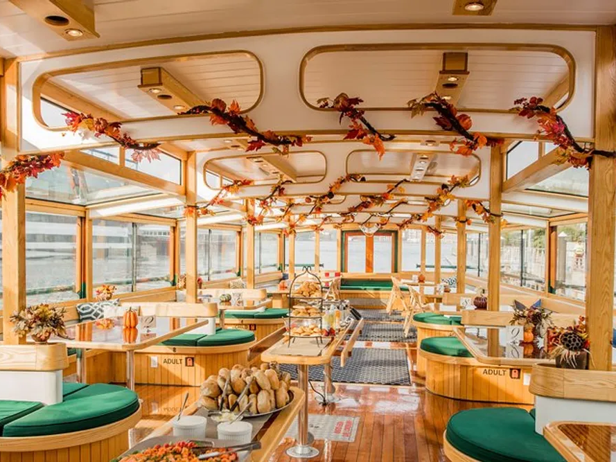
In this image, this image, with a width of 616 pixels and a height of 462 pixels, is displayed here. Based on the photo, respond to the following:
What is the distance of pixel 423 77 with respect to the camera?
4378 mm

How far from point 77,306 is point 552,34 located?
6.68 metres

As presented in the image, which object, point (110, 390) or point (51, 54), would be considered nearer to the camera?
point (51, 54)

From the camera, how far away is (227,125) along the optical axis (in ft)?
11.1

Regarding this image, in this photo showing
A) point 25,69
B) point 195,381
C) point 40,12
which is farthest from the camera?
point 195,381

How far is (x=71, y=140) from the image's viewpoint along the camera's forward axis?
373cm

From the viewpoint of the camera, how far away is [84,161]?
15.1 ft

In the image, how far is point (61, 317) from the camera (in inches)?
165

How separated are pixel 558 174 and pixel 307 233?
1201 cm

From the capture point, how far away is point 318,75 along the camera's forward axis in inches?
173

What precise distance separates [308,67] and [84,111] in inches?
85.1

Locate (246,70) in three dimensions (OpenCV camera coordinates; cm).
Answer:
(-48, -126, 413)

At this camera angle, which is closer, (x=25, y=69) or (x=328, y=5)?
(x=328, y=5)

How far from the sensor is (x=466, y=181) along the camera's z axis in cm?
666

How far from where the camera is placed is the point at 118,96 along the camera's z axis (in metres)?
4.78

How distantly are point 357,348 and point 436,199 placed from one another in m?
3.26

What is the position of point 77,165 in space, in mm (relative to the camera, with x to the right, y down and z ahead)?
(-1980, -565, 4510)

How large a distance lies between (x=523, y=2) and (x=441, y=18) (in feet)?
1.42

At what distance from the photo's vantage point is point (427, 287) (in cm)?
1255

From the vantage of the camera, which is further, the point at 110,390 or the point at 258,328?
the point at 258,328

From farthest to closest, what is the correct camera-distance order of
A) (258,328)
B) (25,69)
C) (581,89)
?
(258,328) → (25,69) → (581,89)

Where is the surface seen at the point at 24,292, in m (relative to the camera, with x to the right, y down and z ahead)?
(-2.14, 0.47, 3.97)

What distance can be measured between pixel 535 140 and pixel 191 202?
4772 mm
